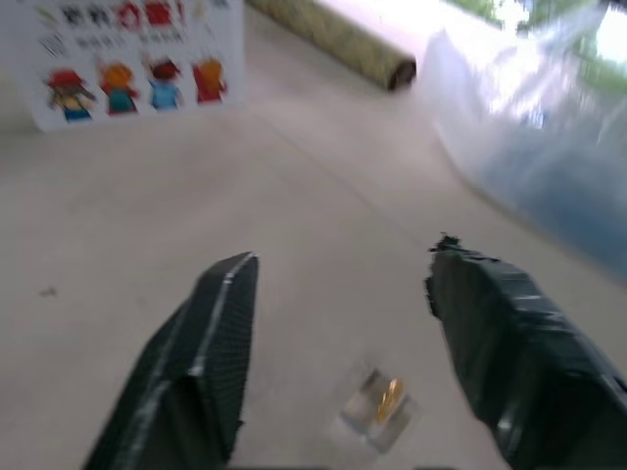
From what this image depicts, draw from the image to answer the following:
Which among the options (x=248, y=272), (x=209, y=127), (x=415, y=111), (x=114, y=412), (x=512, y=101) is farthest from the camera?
(x=415, y=111)

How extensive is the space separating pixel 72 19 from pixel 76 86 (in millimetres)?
47

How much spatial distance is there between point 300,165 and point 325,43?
0.544 feet

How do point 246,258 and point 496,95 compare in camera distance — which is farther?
point 496,95

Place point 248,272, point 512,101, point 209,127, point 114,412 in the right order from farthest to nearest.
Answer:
1. point 209,127
2. point 512,101
3. point 248,272
4. point 114,412

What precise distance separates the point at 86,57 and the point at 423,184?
0.274 meters

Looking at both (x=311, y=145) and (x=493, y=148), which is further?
(x=311, y=145)

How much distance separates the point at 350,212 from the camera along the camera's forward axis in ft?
0.959

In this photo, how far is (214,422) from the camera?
0.065m

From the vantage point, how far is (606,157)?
250 mm

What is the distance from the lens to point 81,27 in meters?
0.258

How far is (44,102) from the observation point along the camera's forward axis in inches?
11.09

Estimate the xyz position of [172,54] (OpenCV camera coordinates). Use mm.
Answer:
(-102, -133, 291)

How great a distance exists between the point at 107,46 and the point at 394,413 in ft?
0.996

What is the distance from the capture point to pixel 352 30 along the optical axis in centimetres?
38.2

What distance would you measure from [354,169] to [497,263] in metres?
0.249

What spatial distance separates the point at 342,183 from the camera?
1.020 feet

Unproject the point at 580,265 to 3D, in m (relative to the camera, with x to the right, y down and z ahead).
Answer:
(0.212, 0.028, 0.294)

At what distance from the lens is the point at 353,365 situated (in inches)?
8.42

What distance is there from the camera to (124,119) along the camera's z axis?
12.33 inches

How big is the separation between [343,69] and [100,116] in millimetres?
249

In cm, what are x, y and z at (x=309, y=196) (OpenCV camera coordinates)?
(0.1, -2.6, 29.7)

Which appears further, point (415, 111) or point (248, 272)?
point (415, 111)
